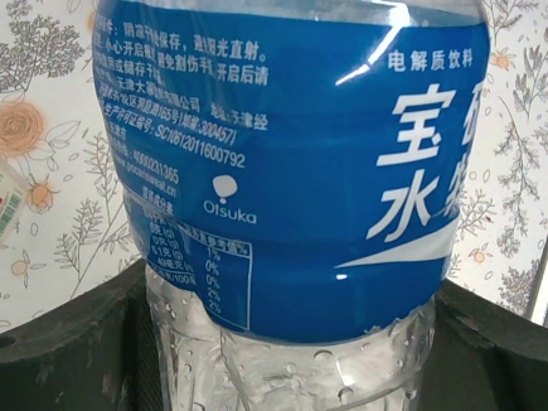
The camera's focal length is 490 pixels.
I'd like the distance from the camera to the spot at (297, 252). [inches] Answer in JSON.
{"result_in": 2.7}
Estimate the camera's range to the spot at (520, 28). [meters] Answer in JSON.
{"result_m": 0.418}
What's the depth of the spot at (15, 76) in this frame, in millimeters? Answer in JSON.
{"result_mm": 351}
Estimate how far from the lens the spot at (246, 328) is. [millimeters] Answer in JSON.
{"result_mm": 77}
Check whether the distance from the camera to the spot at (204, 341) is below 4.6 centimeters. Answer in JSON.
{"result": false}
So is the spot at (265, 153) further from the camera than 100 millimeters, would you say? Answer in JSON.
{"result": false}
